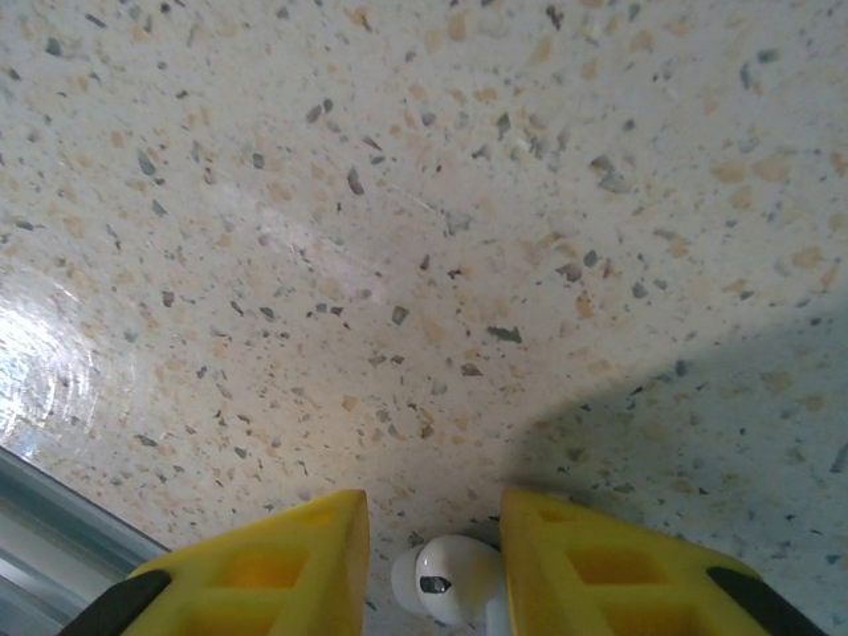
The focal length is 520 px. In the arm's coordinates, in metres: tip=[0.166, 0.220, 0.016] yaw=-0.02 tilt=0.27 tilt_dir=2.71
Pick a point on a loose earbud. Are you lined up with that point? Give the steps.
Loose earbud: at (448, 583)
Spot straight below the gripper: (442, 491)
Gap right in the image: about 0.003 m
Gap up in the image: about -0.014 m
Image right, in the arm's axes = (cos(yaw), sin(yaw)) = (cos(-0.02), sin(-0.02)) = (1.000, -0.020)
Image up, in the arm's axes = (-sin(yaw), cos(yaw)) = (0.020, 1.000)
Move = gap right * image right + gap up * image up = 0.003 * (1.000, -0.020) + (-0.014) * (0.020, 1.000) = (0.003, -0.014) m
Target = tip + move = (0.166, 0.220) + (0.003, -0.014) = (0.169, 0.206) m
Length of the move = sqrt(0.003^2 + (-0.014)^2) = 0.014 m
Lined up (within 0.02 m)? 0.014 < 0.02, so yes
